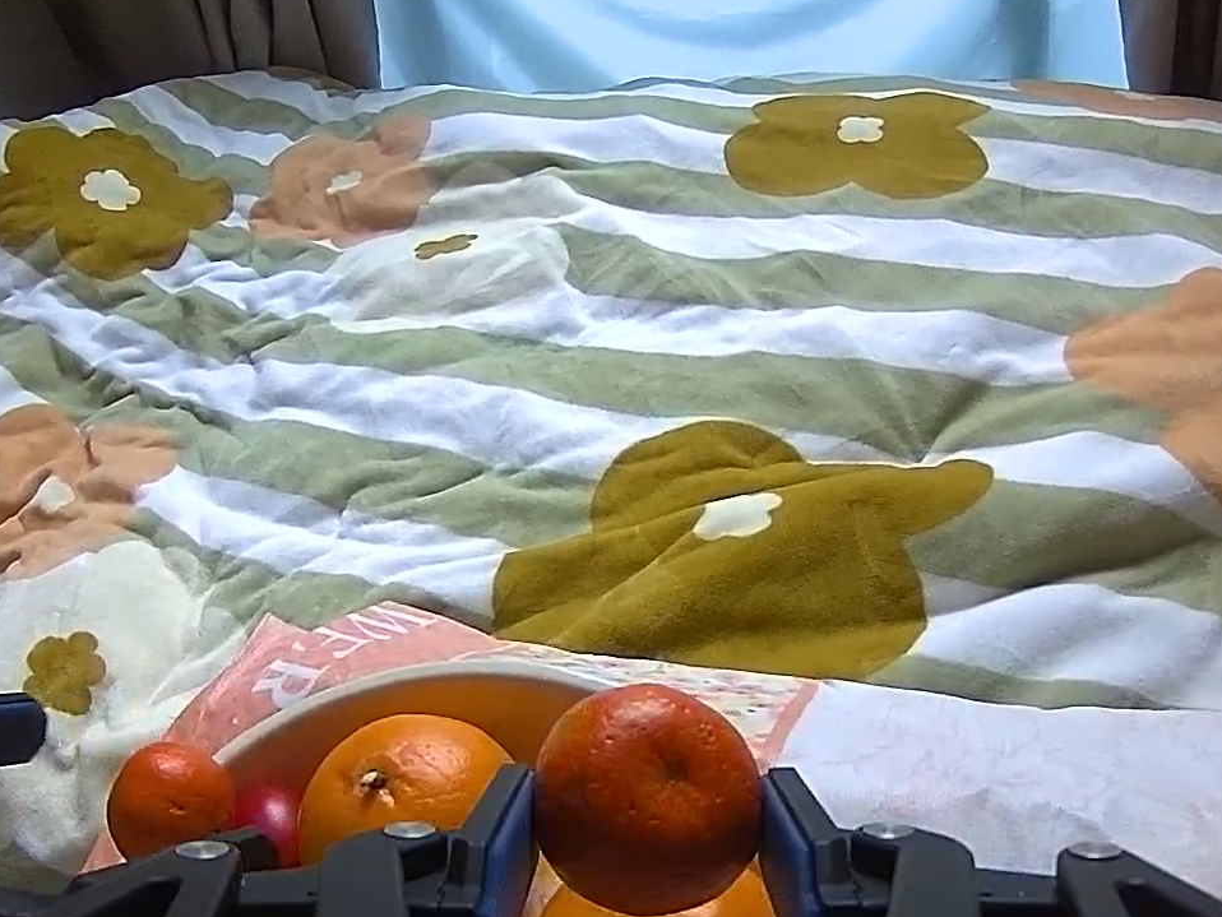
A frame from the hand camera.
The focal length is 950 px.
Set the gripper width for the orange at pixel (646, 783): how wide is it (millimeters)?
I'd say 31 mm.
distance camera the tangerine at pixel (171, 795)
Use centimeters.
21 cm, roughly.
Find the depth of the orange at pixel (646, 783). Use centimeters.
It's 13 cm away.
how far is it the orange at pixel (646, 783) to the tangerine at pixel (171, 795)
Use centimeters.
It comes to 15 cm.
